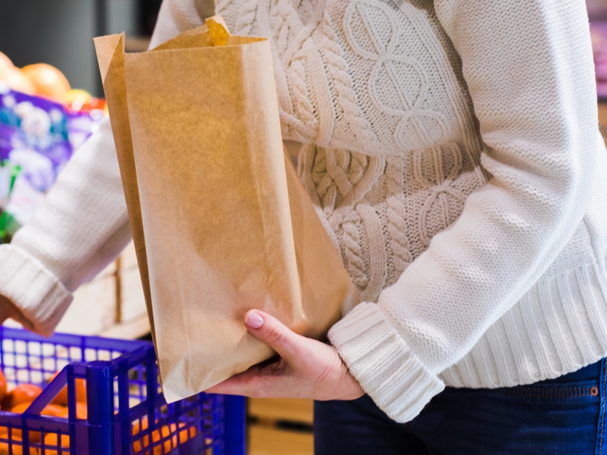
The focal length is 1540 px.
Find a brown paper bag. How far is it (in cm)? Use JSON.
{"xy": [216, 202], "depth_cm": 132.1}
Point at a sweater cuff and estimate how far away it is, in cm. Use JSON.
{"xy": [383, 362], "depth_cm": 135.9}
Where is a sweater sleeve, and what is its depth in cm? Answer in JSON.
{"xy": [93, 178], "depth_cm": 160.4}
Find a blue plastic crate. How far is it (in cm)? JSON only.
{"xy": [67, 444], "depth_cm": 153.3}
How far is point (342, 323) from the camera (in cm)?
138.3
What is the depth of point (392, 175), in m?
1.450
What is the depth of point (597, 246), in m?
1.427
